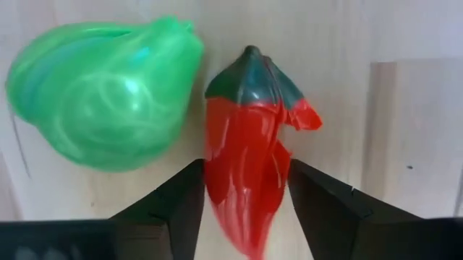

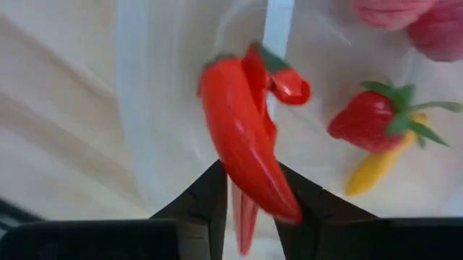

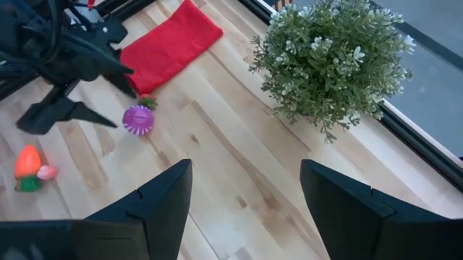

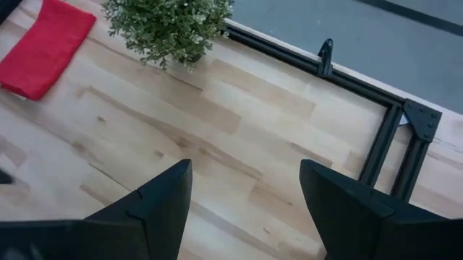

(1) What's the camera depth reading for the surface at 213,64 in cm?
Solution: 48.6 centimetres.
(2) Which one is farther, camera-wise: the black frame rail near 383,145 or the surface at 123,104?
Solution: The surface at 123,104.
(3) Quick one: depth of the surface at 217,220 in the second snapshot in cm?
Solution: 6.7 centimetres.
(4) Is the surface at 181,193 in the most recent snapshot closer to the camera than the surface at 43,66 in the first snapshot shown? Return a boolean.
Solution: False
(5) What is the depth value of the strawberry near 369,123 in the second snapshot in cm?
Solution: 11.3 centimetres.
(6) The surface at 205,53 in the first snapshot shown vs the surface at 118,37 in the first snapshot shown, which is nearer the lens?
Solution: The surface at 118,37 in the first snapshot shown.
